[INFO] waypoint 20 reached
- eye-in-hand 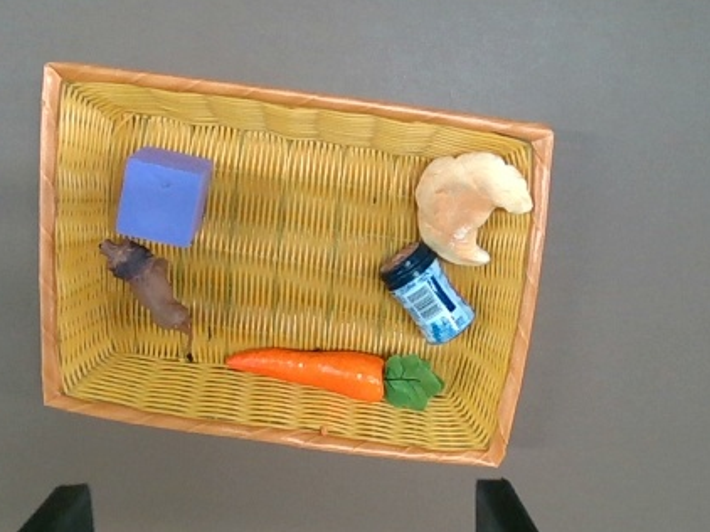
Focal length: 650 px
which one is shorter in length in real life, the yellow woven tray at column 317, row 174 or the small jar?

the small jar

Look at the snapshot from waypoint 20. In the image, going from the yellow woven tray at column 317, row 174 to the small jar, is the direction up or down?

down

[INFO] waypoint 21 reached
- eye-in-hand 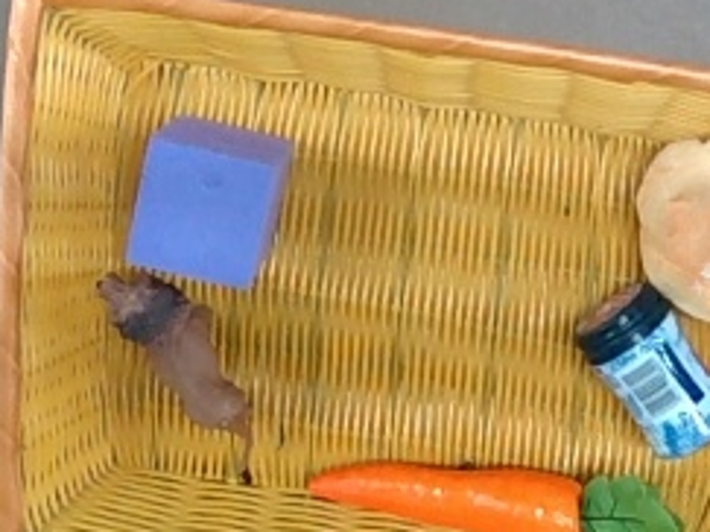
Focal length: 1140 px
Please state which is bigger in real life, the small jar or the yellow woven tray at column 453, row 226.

the yellow woven tray

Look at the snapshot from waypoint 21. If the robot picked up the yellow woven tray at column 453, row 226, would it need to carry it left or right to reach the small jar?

right

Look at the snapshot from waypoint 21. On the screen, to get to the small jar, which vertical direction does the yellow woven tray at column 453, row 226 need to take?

down

